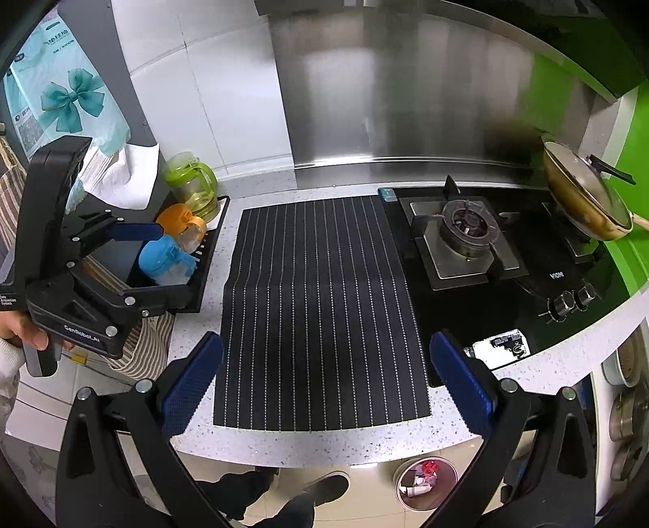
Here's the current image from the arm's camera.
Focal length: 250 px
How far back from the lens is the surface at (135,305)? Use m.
0.118 m, roughly.
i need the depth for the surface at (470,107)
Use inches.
15.5 in.
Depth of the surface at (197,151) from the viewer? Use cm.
About 46.1 cm.
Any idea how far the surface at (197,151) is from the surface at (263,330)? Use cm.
I'd say 40.7 cm.
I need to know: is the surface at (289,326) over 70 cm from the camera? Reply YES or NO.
NO
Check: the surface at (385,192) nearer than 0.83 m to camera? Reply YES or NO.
YES
